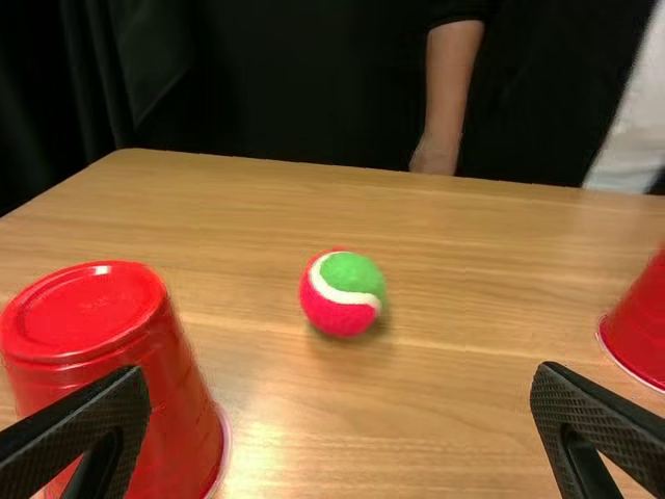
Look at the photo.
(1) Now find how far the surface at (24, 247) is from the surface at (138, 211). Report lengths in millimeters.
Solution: 113
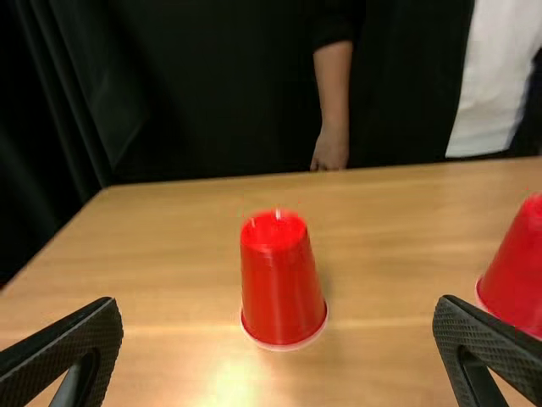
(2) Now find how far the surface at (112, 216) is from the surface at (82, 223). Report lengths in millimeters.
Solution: 49
